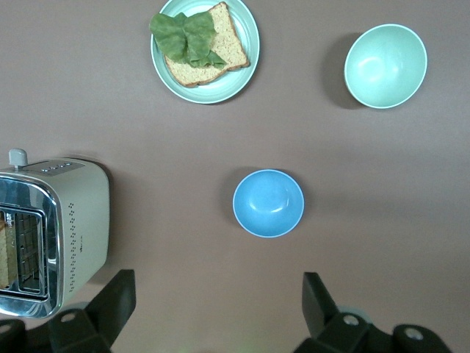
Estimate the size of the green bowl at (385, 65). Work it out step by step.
True size ≈ 13.7 cm
Opposite edges: (358, 38), (413, 94)
Size in the image = √((413 - 358)² + (94 - 38)²) = 78 px
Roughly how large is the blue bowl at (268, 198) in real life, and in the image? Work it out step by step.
True size ≈ 13.7 cm
Opposite edges: (233, 203), (303, 203)
Size in the image = 303 - 233 = 70 px
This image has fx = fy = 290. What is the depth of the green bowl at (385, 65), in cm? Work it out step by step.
Depth = focal length · true size / size in the image = 290 · 13.7 / 78 = 50.9 cm
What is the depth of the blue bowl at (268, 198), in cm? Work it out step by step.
Depth = focal length · true size / size in the image = 290 · 13.7 / 70 = 56.8 cm
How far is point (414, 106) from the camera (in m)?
0.539
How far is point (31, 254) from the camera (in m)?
0.484
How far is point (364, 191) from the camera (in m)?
0.580
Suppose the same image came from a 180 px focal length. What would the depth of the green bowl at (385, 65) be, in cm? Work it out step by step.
Depth = focal length · true size / size in the image = 180 · 13.7 / 78 = 31.6 cm
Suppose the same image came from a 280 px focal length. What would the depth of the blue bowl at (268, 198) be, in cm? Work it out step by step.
Depth = focal length · true size / size in the image = 280 · 13.7 / 70 = 54.8 cm
